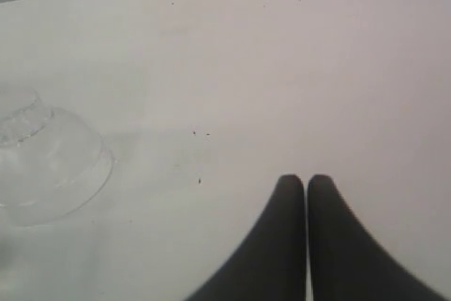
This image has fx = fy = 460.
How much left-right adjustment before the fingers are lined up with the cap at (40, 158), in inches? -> left: 7.2 in
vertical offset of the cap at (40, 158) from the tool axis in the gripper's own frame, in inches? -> down: 3.3 in
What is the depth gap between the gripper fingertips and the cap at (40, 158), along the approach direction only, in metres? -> about 0.204 m
